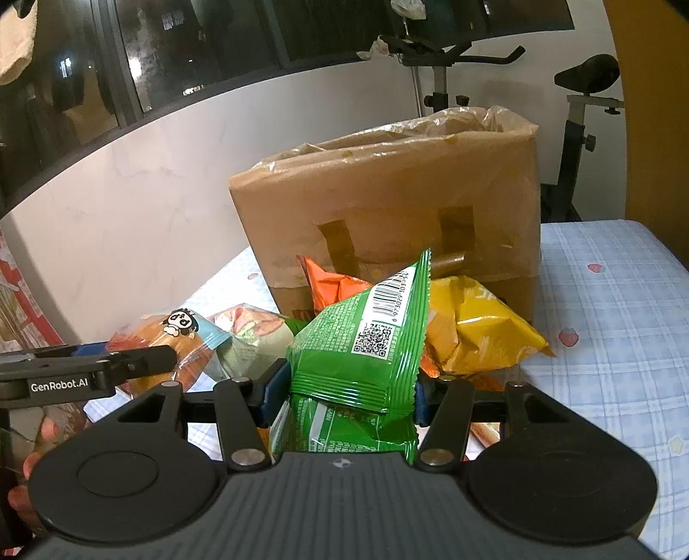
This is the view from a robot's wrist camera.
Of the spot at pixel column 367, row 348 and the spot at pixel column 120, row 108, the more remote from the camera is the spot at pixel column 120, row 108.
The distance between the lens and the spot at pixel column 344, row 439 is 4 inches.
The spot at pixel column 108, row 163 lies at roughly 36 inches from the camera.
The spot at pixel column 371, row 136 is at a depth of 17 inches.
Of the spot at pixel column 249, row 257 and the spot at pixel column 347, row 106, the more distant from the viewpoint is the spot at pixel column 347, row 106.
